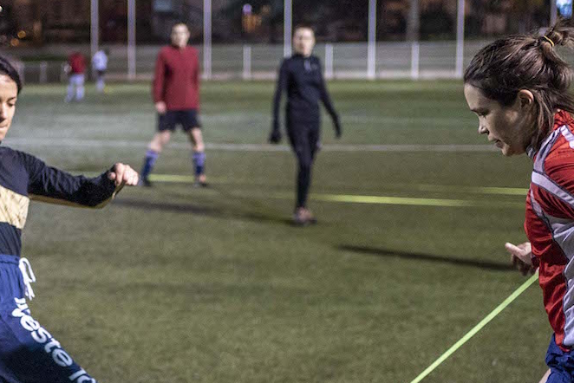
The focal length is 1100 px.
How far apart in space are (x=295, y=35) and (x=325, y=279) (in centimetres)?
425

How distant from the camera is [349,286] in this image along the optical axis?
928 centimetres

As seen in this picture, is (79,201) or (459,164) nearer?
(79,201)

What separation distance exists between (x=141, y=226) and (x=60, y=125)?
1440cm

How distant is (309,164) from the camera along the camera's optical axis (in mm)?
12119

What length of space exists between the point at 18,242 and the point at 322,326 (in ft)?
13.5

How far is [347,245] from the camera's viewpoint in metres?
11.1

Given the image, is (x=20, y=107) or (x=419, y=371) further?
(x=20, y=107)

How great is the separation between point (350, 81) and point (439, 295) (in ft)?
149

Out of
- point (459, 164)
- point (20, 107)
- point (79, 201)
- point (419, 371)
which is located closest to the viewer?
point (79, 201)

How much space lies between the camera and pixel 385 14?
6583 cm

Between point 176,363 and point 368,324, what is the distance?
67.5 inches

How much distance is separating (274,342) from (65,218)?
18.7 feet

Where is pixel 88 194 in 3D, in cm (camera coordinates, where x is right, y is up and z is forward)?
(-79, -1, 437)

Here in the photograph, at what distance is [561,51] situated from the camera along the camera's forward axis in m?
3.54

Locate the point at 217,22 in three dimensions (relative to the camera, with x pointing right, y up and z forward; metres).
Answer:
(-4.43, 10.52, 70.13)

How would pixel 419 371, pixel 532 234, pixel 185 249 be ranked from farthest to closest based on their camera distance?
1. pixel 185 249
2. pixel 419 371
3. pixel 532 234

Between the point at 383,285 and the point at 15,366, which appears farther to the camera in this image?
the point at 383,285

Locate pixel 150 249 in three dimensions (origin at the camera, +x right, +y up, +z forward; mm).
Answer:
(-1341, -563, 10784)

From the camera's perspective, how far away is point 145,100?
121 feet

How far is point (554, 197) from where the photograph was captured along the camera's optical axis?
3.29m

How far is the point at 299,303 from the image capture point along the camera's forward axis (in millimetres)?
8646

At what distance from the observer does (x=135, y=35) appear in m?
78.7
